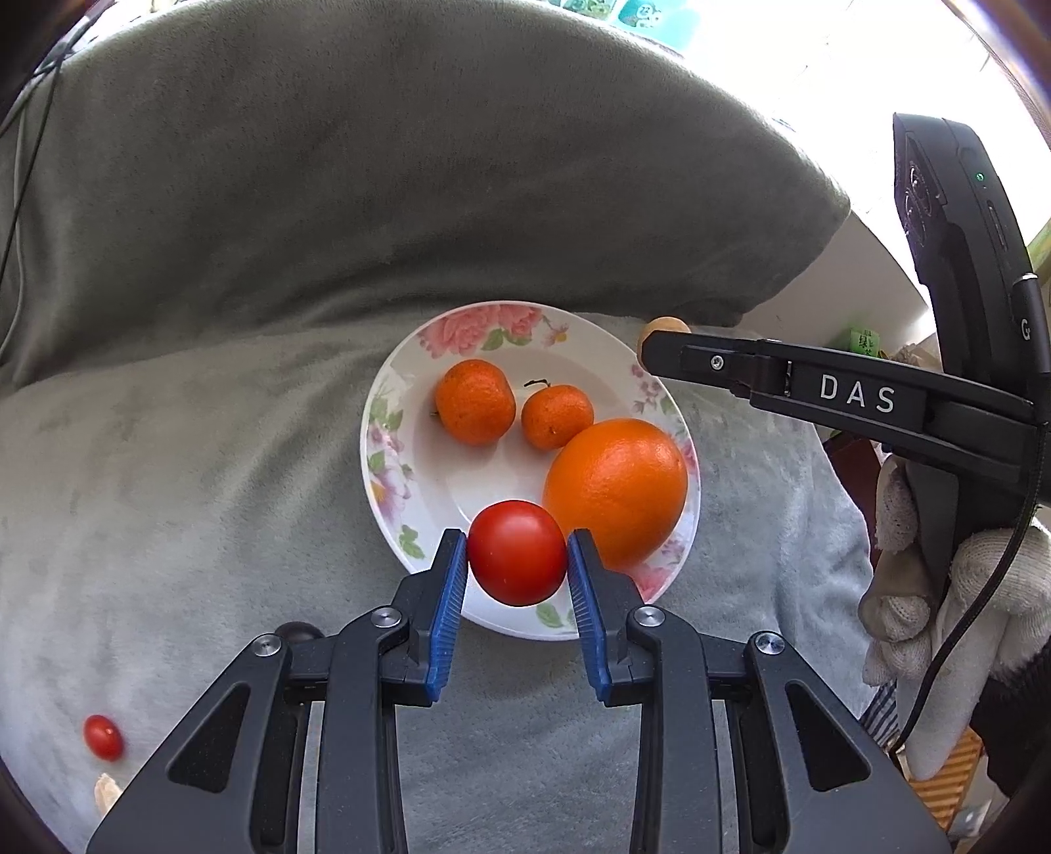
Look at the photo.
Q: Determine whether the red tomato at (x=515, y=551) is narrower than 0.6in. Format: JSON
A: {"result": false}
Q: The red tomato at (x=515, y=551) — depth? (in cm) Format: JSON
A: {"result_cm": 10.9}
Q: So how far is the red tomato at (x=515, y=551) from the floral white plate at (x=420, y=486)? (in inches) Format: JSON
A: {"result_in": 3.1}
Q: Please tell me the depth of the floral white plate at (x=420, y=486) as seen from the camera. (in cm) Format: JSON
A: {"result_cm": 17.5}
